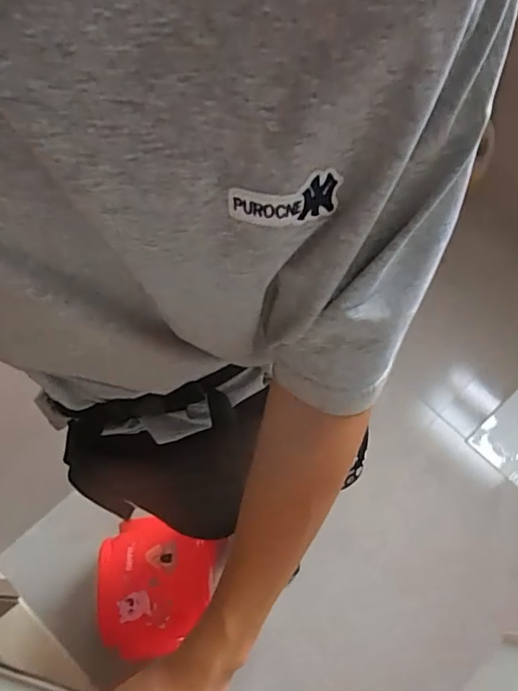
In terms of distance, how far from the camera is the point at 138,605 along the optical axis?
3.790 ft

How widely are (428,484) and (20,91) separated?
1.46 meters

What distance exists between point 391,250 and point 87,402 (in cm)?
32.2

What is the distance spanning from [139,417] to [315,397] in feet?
0.76

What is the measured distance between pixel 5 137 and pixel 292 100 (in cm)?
11.4

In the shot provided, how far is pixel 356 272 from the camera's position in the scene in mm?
297

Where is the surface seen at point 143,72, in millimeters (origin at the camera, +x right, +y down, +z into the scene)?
(-39, -95, 231)

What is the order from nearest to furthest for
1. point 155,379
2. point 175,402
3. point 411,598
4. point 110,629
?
point 155,379
point 175,402
point 110,629
point 411,598

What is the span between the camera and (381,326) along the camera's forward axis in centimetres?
31.8

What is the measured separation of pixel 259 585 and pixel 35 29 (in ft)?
1.10

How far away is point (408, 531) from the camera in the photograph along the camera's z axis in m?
1.40

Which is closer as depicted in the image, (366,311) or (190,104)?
(190,104)

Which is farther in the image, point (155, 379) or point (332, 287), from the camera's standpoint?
point (155, 379)

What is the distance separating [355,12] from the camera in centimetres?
22.0

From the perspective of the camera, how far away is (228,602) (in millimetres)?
386

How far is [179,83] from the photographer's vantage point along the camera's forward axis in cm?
23.3

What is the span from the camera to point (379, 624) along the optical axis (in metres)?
1.27

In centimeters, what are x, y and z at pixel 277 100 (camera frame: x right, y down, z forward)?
(1.0, -9.1, 23.7)

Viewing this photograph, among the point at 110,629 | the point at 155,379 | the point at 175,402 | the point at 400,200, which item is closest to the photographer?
the point at 400,200

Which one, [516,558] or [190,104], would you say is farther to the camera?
[516,558]

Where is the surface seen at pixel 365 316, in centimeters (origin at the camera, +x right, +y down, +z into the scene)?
(6.4, -1.4, 31.5)

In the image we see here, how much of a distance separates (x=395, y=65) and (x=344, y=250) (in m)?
0.08

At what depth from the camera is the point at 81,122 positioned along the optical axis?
0.23 meters
